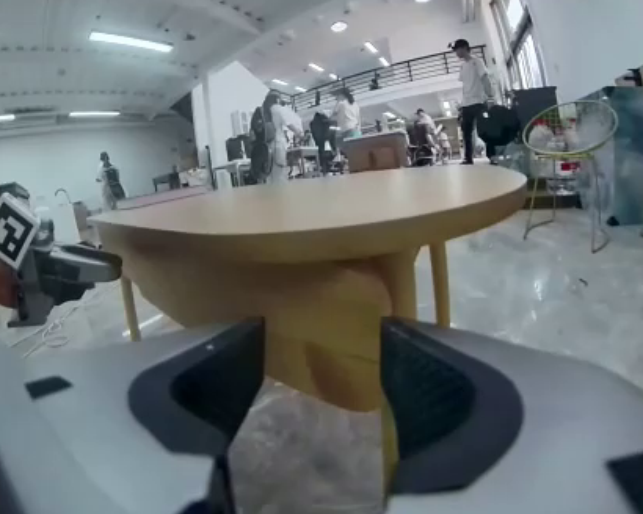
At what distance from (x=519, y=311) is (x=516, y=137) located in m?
2.502

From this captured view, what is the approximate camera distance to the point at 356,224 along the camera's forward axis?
9.9cm

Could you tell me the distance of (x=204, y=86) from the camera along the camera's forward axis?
3423mm

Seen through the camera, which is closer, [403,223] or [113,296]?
[403,223]

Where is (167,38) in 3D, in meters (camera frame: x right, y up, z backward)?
(-2.442, 3.172, -2.186)

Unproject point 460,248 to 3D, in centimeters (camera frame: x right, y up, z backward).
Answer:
(72.2, 2.0, -113.8)

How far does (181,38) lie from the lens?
2.291 metres

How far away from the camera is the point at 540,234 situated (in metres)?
1.052

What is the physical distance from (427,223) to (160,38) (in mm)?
4521

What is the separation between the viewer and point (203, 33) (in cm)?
232.4

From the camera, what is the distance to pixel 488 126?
2.071 meters

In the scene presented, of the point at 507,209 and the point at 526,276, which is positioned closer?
the point at 507,209

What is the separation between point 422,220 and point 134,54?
16.229ft

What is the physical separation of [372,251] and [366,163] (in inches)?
96.77

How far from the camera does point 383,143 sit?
212.8 cm

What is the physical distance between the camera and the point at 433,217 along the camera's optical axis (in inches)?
3.91

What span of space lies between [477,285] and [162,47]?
427.1 cm

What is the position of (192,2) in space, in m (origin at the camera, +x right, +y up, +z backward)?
(-1.584, 2.866, -1.507)

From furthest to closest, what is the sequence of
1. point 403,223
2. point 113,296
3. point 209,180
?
point 209,180 > point 113,296 > point 403,223

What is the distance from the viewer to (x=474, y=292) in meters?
0.785

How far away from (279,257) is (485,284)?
95.3cm

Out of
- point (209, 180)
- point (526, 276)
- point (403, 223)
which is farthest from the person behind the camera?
point (209, 180)
